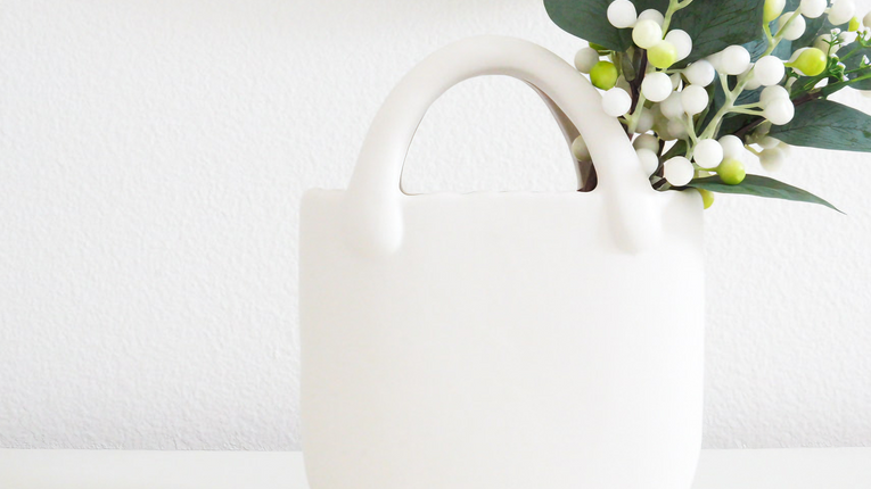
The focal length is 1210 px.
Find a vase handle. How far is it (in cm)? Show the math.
Position in the image: (549, 84)
Endpoints: (368, 137), (627, 140)
Size in pixels = sqrt((627 - 368)^2 + (140 - 137)^2) = 259 px
True size: about 10.4 cm
Depth = focal length * true size / size in pixels = 1210 * 10.4 / 259 = 48.6 cm
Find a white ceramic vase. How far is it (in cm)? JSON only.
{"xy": [502, 342], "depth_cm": 47.9}
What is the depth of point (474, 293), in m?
0.479
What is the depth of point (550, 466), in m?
0.480
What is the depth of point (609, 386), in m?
0.484
